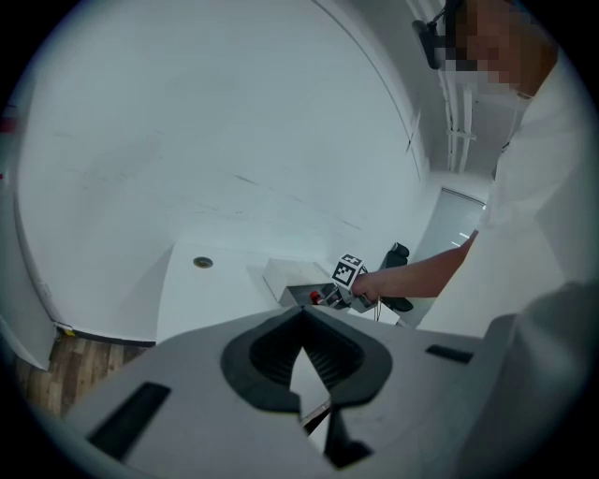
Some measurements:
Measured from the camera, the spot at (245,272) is 472 millimetres away.
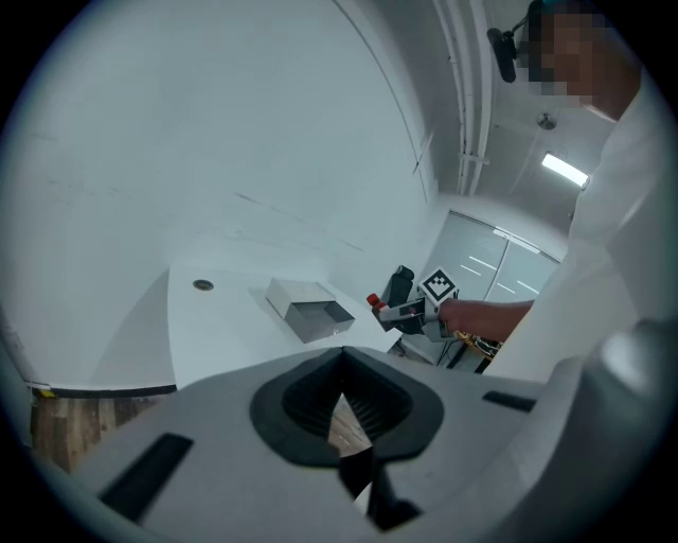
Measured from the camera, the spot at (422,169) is 1391 millimetres away.
